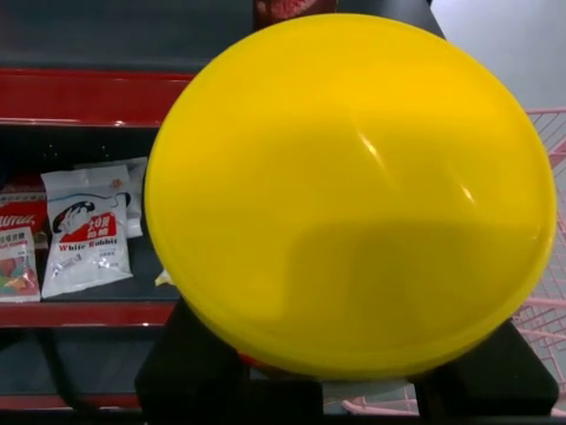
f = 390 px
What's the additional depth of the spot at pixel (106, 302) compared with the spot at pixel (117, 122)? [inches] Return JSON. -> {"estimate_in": 12.4}
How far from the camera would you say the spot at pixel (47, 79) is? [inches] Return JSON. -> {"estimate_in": 11.0}
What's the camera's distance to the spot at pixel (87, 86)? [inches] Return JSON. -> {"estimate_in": 11.1}
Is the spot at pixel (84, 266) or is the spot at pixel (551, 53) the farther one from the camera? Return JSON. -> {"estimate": "spot at pixel (551, 53)"}
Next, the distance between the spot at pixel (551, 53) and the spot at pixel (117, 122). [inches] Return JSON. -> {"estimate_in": 107.4}
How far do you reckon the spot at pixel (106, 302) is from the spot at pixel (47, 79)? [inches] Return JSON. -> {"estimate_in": 16.4}
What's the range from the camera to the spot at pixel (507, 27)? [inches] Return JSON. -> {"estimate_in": 92.8}
